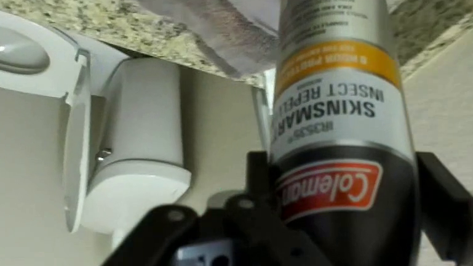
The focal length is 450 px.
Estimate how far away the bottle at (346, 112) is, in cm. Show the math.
Physical span ≈ 4.9 cm
Edge pixels: (271, 126), (404, 102)
Span in the image = sqrt((404 - 271)^2 + (126 - 102)^2) = 135 px
Depth = focal length * physical span / span in the image = 450 * 4.9 / 135 = 16.3 cm
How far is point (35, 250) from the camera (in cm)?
128.3
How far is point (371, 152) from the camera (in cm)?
14.1
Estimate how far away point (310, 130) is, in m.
0.148
